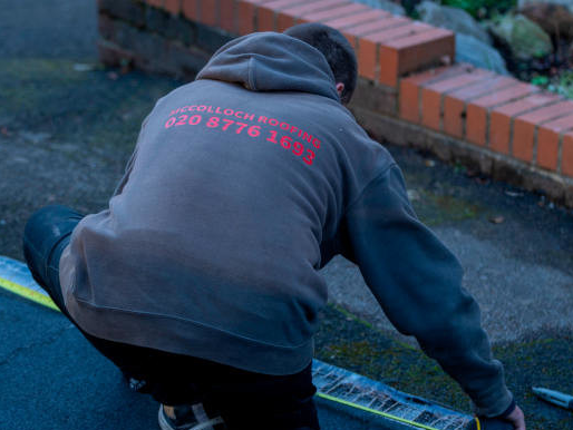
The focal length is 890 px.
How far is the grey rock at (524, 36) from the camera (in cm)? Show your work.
Edges: (502, 16), (543, 56)
Actual size ~ 32.1 cm
Apparent size = sqrt((543 - 502)**2 + (56 - 16)**2) = 57 px
Depth = focal length * actual size / apparent size = 890 * 32.1 / 57 = 501.2 cm
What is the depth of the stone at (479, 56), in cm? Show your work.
Edges: (456, 33), (509, 74)
Actual size ~ 35.9 cm
Apparent size = sqrt((509 - 456)**2 + (74 - 33)**2) = 67 px
Depth = focal length * actual size / apparent size = 890 * 35.9 / 67 = 476.9 cm
